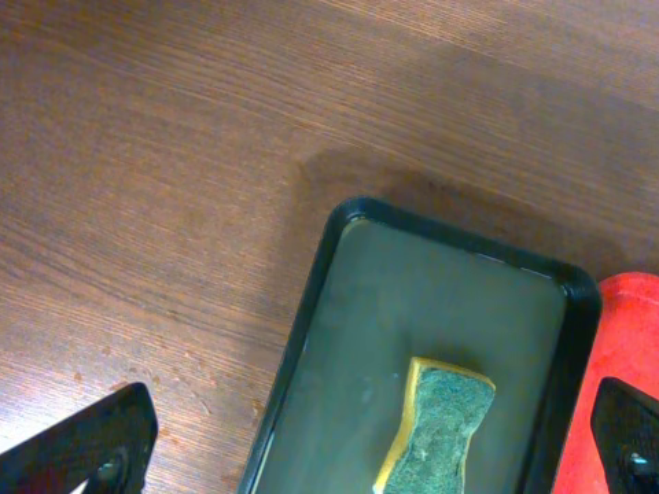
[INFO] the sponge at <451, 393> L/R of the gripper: Right
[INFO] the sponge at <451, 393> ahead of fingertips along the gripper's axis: 15.1 centimeters
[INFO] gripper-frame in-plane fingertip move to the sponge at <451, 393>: 4.9 centimeters right, 14.3 centimeters down
